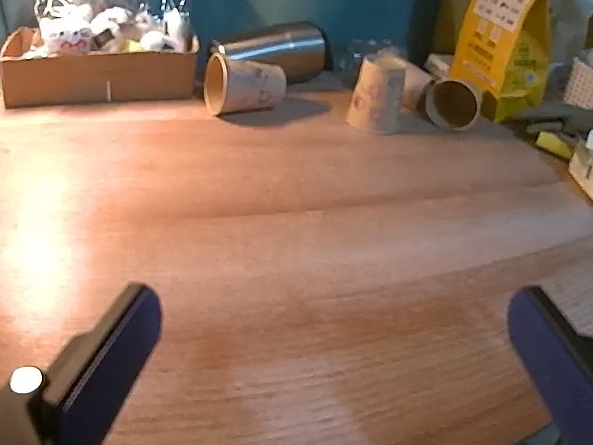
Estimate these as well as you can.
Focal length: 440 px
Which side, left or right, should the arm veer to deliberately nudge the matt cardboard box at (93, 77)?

left

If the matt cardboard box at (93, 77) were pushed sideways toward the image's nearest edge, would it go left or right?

left

